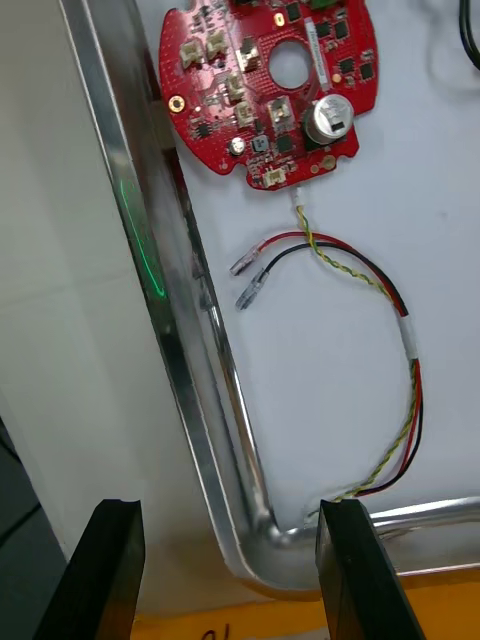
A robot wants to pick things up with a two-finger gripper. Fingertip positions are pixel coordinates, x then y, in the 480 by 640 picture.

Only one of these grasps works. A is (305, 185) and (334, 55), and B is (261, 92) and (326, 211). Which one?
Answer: A

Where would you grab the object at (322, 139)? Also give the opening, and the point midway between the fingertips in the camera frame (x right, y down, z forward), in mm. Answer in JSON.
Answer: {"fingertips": [[297, 80], [345, 165]], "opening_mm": 39, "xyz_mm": [38, -81, 163]}

